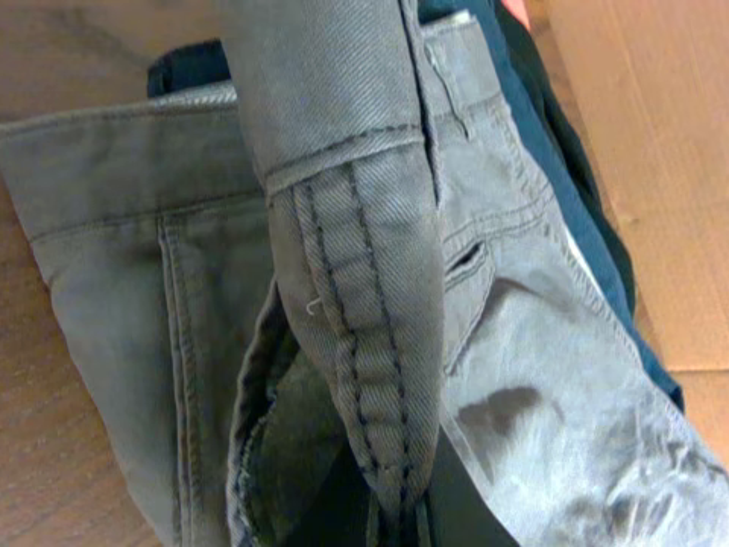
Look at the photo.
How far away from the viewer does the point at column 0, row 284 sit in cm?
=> Roughly 16.8 centimeters
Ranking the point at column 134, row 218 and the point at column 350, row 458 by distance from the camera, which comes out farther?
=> The point at column 134, row 218
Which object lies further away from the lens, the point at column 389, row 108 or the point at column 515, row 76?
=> The point at column 515, row 76
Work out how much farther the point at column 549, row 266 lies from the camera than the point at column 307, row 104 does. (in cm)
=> Roughly 16.7 centimeters
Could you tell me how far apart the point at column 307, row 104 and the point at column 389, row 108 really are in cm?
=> Roughly 1.2 centimeters
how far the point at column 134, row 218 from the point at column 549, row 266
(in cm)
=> Roughly 18.3 centimeters
